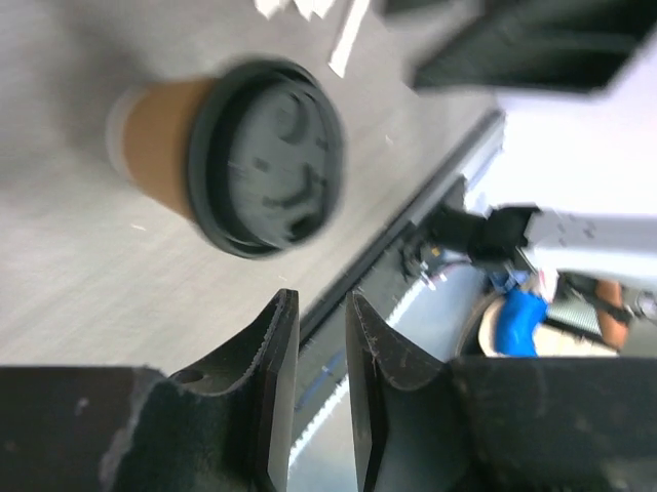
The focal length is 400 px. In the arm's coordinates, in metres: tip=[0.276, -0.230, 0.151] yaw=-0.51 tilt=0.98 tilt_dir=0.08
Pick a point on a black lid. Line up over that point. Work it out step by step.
Black lid: at (269, 156)
Where the gripper would land: (130, 221)
Gap right in the image ≈ 0.013 m
Gap up in the image ≈ 0.046 m
Image right, in the arm's axes = (cos(yaw), sin(yaw)) = (cos(-0.51), sin(-0.51)) = (0.873, -0.488)
Image up, in the arm's axes = (-sin(yaw), cos(yaw)) = (0.488, 0.873)
Move = gap right * image right + gap up * image up = 0.013 * (0.873, -0.488) + 0.046 * (0.488, 0.873) = (0.034, 0.034) m
Target = tip + move = (0.276, -0.230) + (0.034, 0.034) = (0.310, -0.196) m
Distance to move = sqrt(0.034^2 + 0.034^2) = 0.048 m
Already lined up (within 0.02 m)? 0.048 >= 0.02, so no
